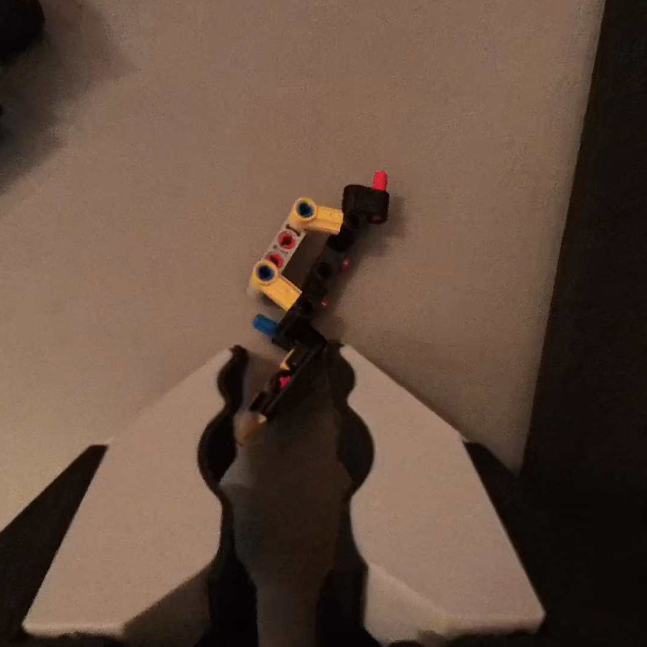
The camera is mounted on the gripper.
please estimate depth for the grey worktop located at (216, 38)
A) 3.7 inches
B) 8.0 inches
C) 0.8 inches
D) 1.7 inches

B)

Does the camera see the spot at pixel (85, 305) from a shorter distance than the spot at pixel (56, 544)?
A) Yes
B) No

B)

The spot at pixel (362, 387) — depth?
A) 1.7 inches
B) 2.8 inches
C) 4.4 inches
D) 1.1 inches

C)

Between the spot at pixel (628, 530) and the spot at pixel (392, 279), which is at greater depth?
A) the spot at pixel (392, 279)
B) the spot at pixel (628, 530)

A)

